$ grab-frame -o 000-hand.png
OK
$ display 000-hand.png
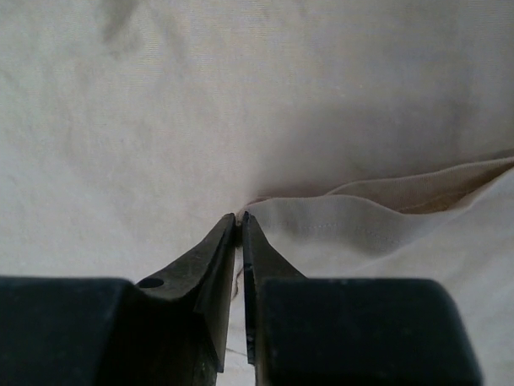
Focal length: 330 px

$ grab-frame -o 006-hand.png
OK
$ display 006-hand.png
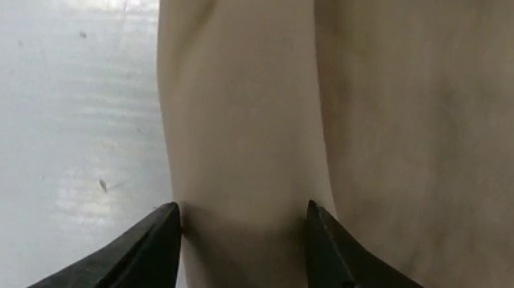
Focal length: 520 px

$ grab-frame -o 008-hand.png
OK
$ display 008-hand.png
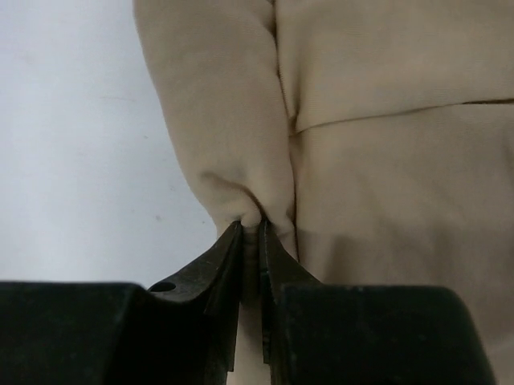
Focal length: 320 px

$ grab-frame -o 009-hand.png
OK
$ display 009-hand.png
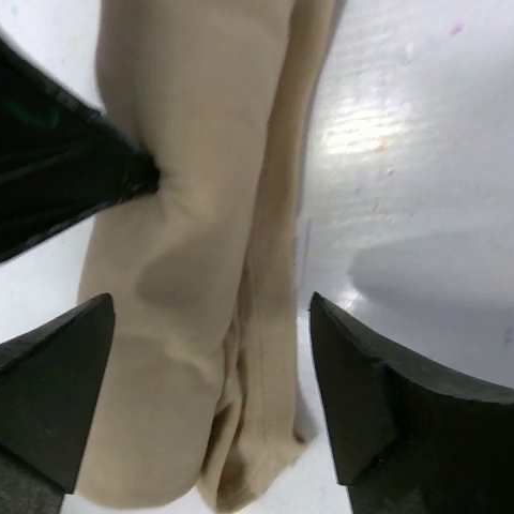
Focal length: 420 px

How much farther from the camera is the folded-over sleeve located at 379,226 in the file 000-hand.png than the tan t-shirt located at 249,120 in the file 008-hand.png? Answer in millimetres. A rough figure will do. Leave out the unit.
26

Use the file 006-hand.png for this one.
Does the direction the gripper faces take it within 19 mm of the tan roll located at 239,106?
No

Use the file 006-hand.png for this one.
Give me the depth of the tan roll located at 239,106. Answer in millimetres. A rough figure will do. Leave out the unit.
133

